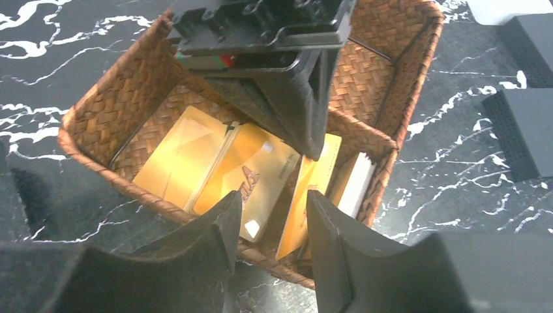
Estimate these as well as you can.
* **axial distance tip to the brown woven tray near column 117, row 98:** 7.6 cm.
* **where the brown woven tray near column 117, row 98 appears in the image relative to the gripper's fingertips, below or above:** Above.
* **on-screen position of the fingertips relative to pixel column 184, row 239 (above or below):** Above.
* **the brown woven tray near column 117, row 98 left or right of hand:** Left.
